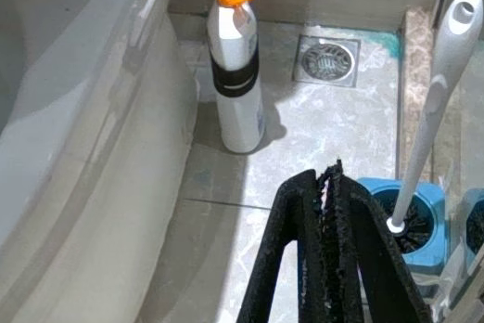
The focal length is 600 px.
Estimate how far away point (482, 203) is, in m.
0.47
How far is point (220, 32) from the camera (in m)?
0.67
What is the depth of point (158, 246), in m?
0.76
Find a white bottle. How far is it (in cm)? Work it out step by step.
Pixel: (233, 19)
Opposite edges: (212, 67), (257, 64)
Span in the image = sqrt((257 - 212)^2 + (67 - 64)^2) = 45 px
Real span: about 5.4 cm
Depth = focal length * real span / span in the image = 600 * 5.4 / 45 = 72.0 cm
